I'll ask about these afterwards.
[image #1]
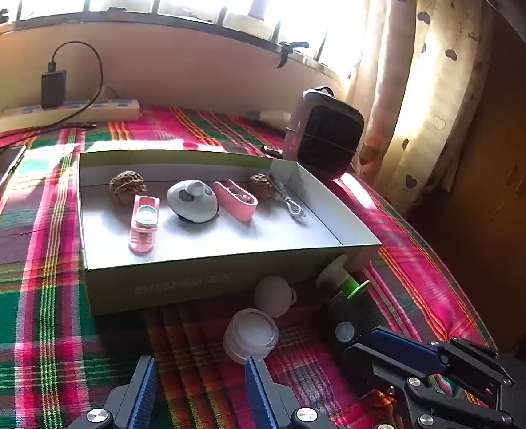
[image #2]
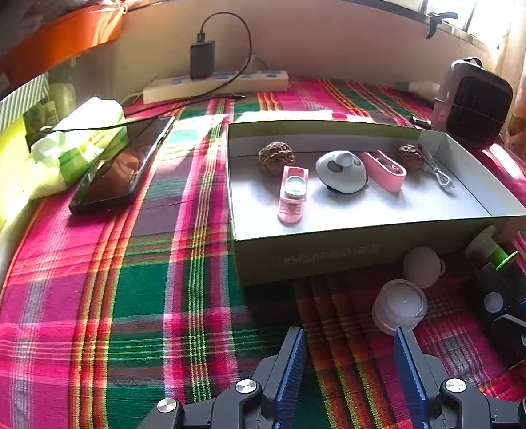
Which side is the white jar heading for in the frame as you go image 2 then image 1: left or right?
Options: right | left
left
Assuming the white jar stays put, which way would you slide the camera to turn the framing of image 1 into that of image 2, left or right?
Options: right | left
left
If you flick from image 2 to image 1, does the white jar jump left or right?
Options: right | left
left
